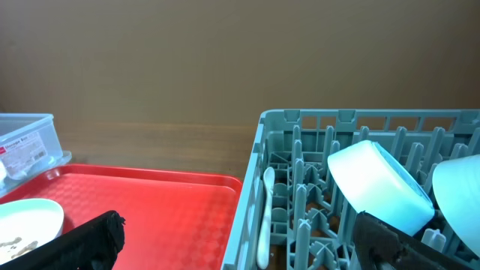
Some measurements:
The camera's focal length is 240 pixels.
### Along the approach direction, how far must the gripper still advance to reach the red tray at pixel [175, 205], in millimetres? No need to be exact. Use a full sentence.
The approach depth from the fingertips to the red tray at pixel [175, 205] is about 232mm.

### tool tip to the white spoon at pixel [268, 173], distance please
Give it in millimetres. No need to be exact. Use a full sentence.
The separation between the fingertips and the white spoon at pixel [268, 173] measures 284mm.

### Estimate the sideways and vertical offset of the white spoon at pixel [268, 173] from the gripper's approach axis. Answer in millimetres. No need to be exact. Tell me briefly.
Shift 46mm right and 139mm down.

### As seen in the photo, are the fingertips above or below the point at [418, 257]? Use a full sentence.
In the photo, the fingertips are above the point at [418, 257].

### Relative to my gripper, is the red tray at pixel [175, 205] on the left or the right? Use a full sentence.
For alignment with the red tray at pixel [175, 205], the direction of travel is left.

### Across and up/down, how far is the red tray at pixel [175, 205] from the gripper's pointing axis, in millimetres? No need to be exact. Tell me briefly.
Move the gripper 100mm left and 193mm down.

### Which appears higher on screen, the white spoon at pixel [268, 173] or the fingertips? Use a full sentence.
In the image, the white spoon at pixel [268, 173] appears higher than the fingertips.

